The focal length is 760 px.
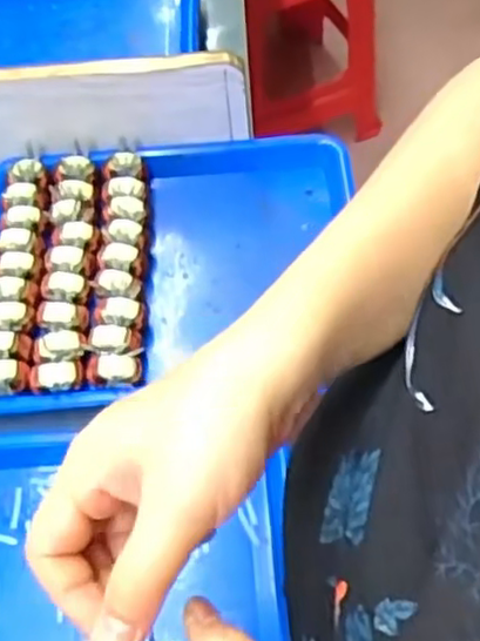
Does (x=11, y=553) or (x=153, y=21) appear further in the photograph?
(x=153, y=21)

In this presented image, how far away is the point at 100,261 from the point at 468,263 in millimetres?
428

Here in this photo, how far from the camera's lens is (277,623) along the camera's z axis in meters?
0.462

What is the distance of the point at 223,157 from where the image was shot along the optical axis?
694 mm

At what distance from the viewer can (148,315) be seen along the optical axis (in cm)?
63.8

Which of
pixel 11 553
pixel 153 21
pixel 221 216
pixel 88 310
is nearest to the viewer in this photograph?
pixel 11 553

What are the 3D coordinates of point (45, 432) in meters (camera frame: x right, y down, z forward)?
(-0.143, 0.080, 0.567)

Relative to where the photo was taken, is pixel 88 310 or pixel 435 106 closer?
pixel 435 106

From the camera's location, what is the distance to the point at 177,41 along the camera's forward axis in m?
0.754

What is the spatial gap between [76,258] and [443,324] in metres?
0.440

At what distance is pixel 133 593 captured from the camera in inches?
11.15

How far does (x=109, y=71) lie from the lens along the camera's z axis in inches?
24.17

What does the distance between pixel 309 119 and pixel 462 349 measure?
51.52 inches

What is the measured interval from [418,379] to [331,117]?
1314 mm

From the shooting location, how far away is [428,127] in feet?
1.201

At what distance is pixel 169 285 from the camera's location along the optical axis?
650 mm

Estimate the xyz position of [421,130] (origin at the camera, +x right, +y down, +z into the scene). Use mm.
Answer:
(88, -92, 367)

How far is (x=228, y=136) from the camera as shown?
0.681 m

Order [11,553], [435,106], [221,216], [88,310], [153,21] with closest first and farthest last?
[435,106]
[11,553]
[88,310]
[221,216]
[153,21]

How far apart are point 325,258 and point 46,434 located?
314 millimetres

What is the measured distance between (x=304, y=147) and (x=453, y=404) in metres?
0.493

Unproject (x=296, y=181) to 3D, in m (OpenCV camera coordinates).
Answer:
(0.051, -0.128, 0.690)

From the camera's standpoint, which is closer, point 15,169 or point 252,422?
point 252,422
